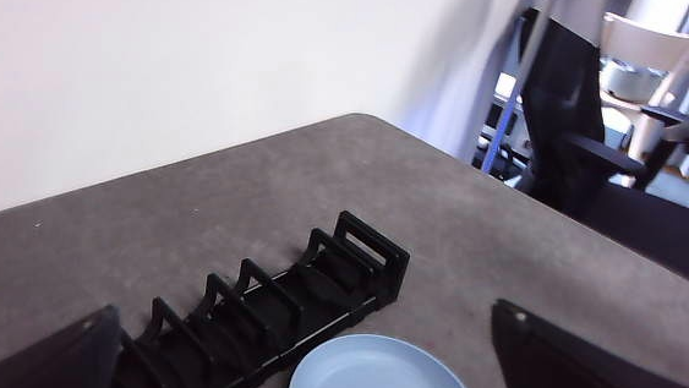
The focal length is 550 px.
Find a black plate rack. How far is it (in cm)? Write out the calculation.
Pixel: (244, 312)
Edges: (207, 279), (268, 375)
Span in pixels = sqrt((268 - 207)^2 + (375 - 279)^2) = 114 px
Physical span ≈ 12.6 cm
Distance = focal length * physical span / span in pixels = 550 * 12.6 / 114 = 60.8 cm
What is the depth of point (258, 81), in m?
1.00
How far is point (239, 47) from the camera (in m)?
0.93
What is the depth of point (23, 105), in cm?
73.7
